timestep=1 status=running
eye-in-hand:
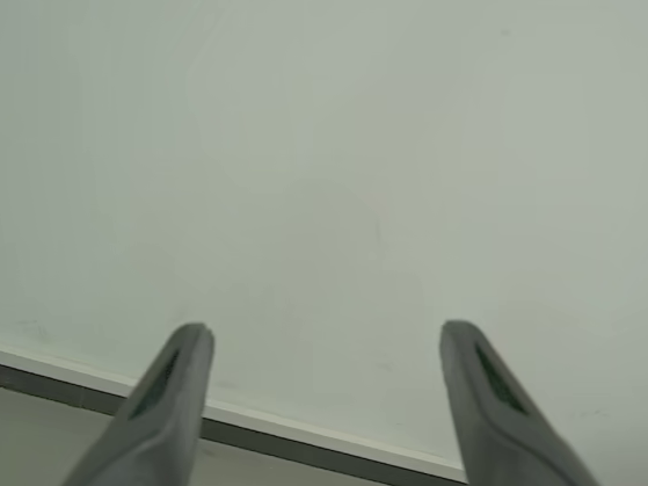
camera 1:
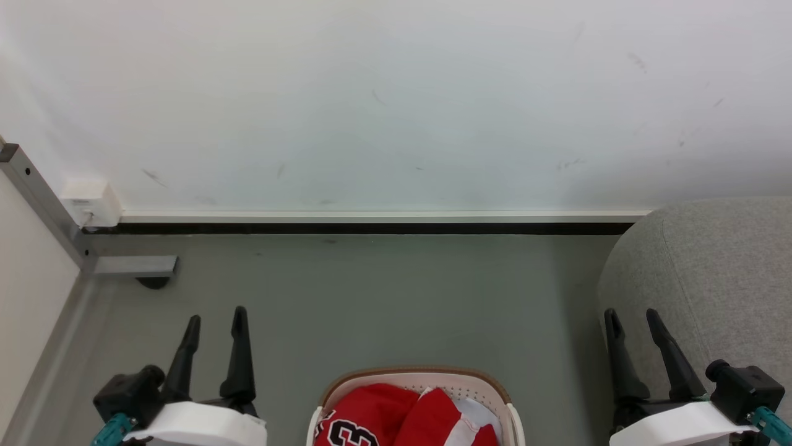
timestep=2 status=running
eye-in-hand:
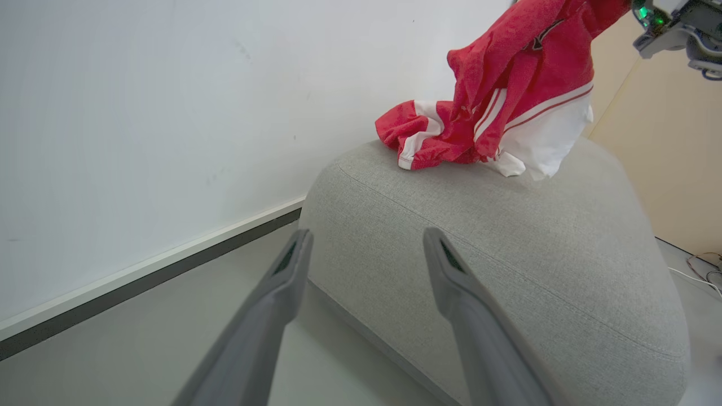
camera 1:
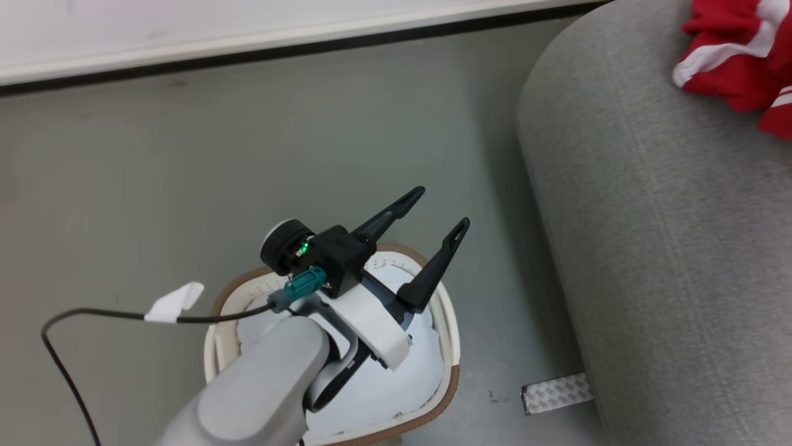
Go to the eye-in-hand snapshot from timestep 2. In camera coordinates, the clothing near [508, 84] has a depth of 33.5 cm.
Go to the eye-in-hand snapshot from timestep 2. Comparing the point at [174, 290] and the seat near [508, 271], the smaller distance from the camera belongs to the seat near [508, 271].
